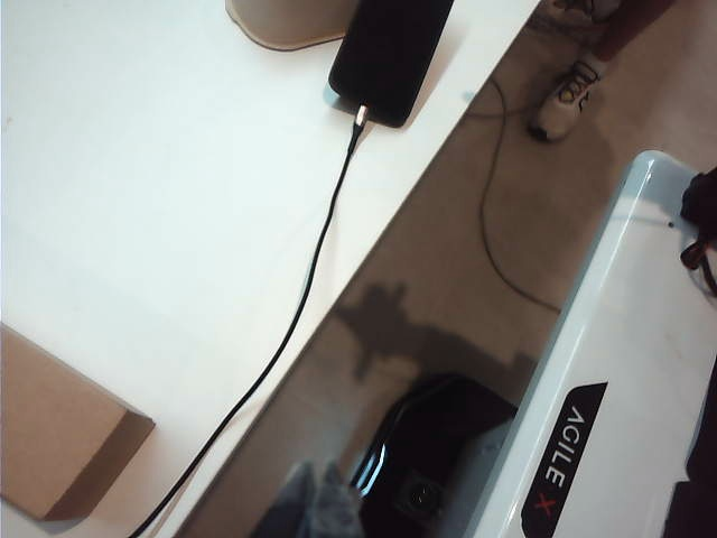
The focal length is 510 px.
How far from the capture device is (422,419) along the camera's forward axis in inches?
40.34

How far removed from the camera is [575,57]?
5.278ft

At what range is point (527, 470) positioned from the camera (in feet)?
1.23

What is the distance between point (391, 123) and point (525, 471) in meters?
0.31

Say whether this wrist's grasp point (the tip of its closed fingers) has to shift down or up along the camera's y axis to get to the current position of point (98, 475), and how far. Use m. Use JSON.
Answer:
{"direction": "down", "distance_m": 0.080}

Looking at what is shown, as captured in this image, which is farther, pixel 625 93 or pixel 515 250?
pixel 625 93

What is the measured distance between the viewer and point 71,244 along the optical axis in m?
0.38

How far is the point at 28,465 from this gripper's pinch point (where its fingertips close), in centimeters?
24.7

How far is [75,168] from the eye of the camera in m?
0.40

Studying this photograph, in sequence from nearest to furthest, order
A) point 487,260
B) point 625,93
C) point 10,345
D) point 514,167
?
point 10,345 → point 487,260 → point 514,167 → point 625,93

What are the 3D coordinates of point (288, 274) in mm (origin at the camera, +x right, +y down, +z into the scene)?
(-63, 3, 400)

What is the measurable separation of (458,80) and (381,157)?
128 millimetres

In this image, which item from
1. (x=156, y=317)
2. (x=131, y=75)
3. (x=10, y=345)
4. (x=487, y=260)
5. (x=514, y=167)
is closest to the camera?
(x=10, y=345)

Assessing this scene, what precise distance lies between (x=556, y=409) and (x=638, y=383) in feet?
0.26

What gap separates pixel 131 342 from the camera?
0.36m

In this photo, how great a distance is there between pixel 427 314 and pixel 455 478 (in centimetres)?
38.6

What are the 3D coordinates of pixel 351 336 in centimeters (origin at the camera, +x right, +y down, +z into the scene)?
(-3.8, 15.0, 115.0)

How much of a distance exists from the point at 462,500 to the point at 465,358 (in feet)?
1.28

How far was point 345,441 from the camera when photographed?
106.8 centimetres

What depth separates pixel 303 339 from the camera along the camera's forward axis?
15.01 inches

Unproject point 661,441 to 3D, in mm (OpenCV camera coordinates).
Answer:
(231, 134, 403)

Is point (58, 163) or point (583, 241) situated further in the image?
point (583, 241)

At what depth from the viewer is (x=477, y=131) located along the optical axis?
4.693 ft

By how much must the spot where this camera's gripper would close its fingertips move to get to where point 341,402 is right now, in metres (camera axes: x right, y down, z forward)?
(-0.049, 0.247, 0.998)

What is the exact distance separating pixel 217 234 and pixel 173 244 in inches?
1.33

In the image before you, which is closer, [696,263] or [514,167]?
[696,263]

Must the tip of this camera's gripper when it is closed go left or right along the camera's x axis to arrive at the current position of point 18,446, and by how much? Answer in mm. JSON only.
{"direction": "left", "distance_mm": 174}
